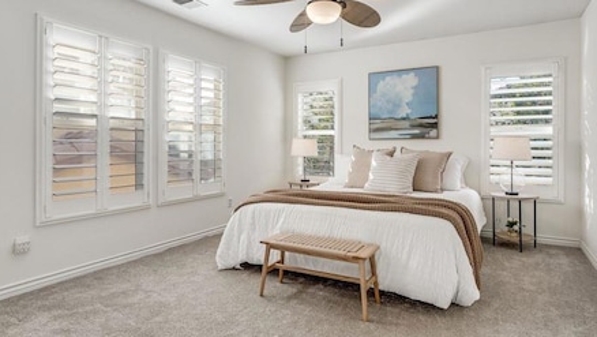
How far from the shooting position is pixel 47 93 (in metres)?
3.20

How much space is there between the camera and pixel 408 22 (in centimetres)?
436

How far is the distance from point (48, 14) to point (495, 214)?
5.01m

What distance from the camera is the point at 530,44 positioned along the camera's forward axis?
4366 mm

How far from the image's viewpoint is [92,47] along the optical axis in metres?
3.49

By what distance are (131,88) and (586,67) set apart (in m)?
4.58

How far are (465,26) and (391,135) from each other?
1650 millimetres

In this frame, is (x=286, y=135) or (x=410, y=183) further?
(x=286, y=135)

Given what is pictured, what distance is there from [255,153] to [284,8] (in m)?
2.21

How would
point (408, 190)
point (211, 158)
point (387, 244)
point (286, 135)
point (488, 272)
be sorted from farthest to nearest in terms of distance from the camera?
point (286, 135), point (211, 158), point (408, 190), point (488, 272), point (387, 244)

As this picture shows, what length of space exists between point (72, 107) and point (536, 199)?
4.72m

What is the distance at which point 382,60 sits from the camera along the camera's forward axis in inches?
211

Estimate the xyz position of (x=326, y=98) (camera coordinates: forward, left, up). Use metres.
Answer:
(5.88, -0.44, 1.08)

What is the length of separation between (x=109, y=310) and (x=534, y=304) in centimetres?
299

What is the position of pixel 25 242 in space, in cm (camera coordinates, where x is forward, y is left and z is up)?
(314, 211, -56)

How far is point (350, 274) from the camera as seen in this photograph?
10.0ft

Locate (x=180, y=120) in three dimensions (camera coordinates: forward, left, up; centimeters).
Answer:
(440, 132, 55)

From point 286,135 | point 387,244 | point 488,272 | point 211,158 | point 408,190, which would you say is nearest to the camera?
point 387,244

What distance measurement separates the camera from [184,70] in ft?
14.6

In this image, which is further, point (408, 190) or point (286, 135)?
point (286, 135)

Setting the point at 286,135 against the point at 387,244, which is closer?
the point at 387,244

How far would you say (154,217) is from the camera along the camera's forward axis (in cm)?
422

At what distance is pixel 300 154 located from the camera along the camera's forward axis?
18.0ft
